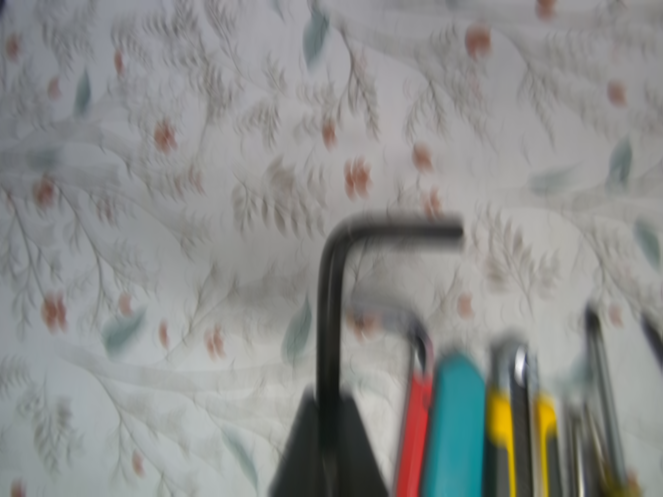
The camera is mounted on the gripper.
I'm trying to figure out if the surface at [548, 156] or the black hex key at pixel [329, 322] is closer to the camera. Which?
The black hex key at pixel [329, 322]
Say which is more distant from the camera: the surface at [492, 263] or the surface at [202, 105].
The surface at [202, 105]
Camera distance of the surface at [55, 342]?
~6.9 inches
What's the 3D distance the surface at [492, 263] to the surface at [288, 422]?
~5.5 inches
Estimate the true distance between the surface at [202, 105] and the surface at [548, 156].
~8.3 inches
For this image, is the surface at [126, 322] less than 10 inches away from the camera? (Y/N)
Y
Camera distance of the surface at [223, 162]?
~6.9 inches
